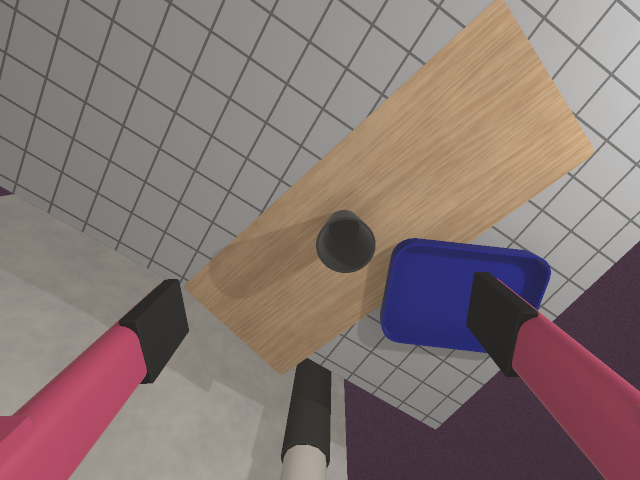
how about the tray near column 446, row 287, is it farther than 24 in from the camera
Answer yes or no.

No

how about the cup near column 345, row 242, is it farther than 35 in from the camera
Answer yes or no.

No

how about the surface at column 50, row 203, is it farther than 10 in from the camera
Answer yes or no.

Yes

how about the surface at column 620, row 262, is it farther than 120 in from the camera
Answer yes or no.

No

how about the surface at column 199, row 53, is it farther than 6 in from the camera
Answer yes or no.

Yes

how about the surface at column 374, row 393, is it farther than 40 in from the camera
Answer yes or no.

No

